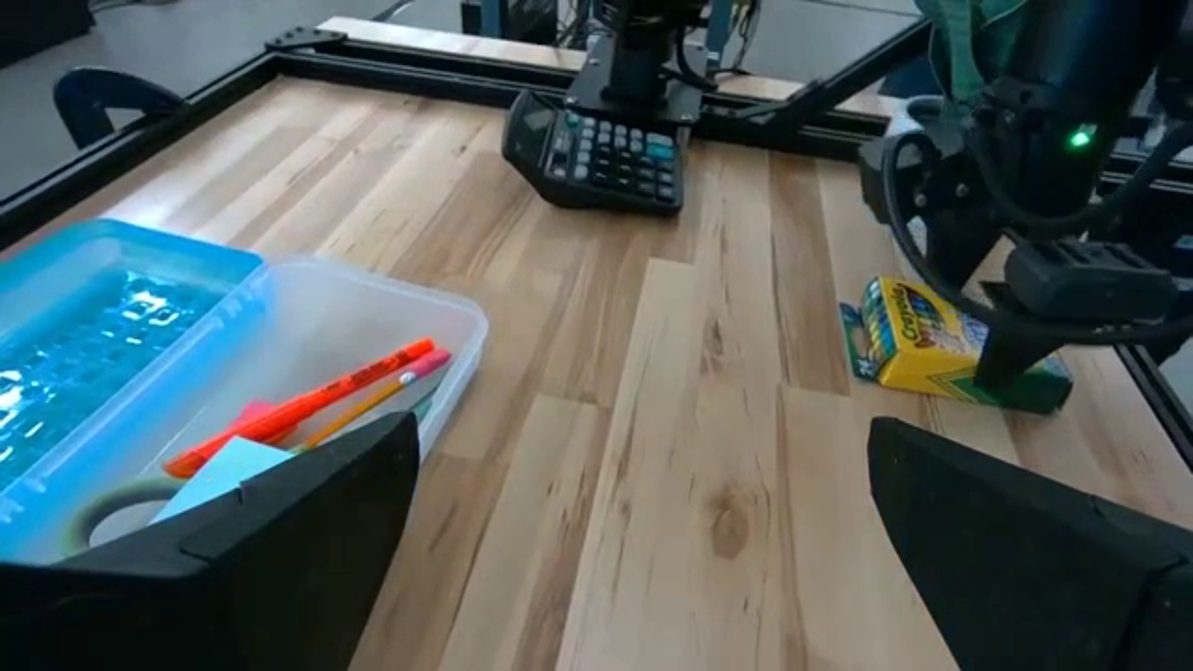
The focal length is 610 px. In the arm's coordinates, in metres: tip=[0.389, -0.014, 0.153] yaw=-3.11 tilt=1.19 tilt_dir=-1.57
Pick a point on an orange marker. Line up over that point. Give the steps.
Orange marker: at (258, 429)
Where the gripper would land: below the picture
Gap right in the picture ≈ -0.162 m
Gap up in the picture ≈ 0.111 m
Picture right, in the arm's axes = (cos(yaw), sin(yaw)) = (cos(-3.11), sin(-3.11)) = (-1.000, -0.032)
Picture up, in the arm's axes = (-sin(yaw), cos(yaw)) = (0.032, -1.000)
Move = gap right × picture right + gap up × picture up = -0.162 × (-1.000, -0.032) + 0.111 × (0.032, -1.000) = (0.166, -0.106) m
New position = tip + move = (0.389, -0.014) + (0.166, -0.106) = (0.555, -0.120) m
Distance to move = √(0.166² + (-0.106)²) = 0.197 m
Lined up before moving (within 0.02 m)? 0.197 ≥ 0.02, so no
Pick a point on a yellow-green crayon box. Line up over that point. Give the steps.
Yellow-green crayon box: at (914, 342)
Where the gripper would land: below the picture
Gap right in the picture ≈ 0.178 m
Gap up in the picture ≈ 0.189 m
Picture right, in the arm's axes = (cos(yaw), sin(yaw)) = (cos(-3.11), sin(-3.11)) = (-1.000, -0.032)
Picture up, in the arm's axes = (-sin(yaw), cos(yaw)) = (0.032, -1.000)
Move = gap right × picture right + gap up × picture up = 0.178 × (-1.000, -0.032) + 0.189 × (0.032, -1.000) = (-0.172, -0.195) m
New position = tip + move = (0.389, -0.014) + (-0.172, -0.195) = (0.217, -0.209) m
Distance to move = √((-0.172)² + (-0.195)²) = 0.260 m
Lined up before moving (within 0.02 m)? 0.260 ≥ 0.02, so no
